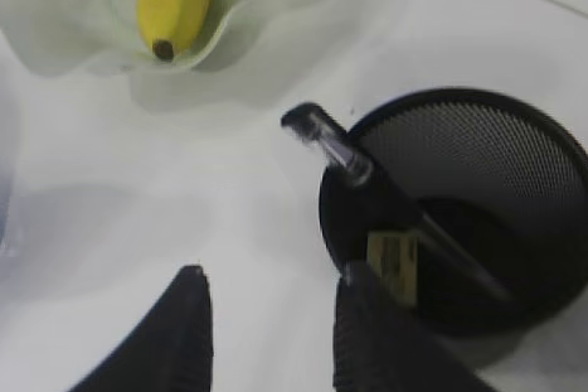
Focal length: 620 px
Q1. how far forward along the tool axis is the pen at (373, 191) relative to the finger tips
(Unit: cm) Roughly is fine.
A1. 8

Q2. What lateral offset separates the eraser at (399, 269) from the gripper's fingertips? (Unit: cm) Roughly is fine.
A2. 6 right

Q3. Should the end effector go left or right so it's aligned with the pen at (373, 191)?
A3. right

Q4. how far away is the eraser at (399, 269) from the camera in this shot
(Unit: cm) Roughly is fine.
A4. 26

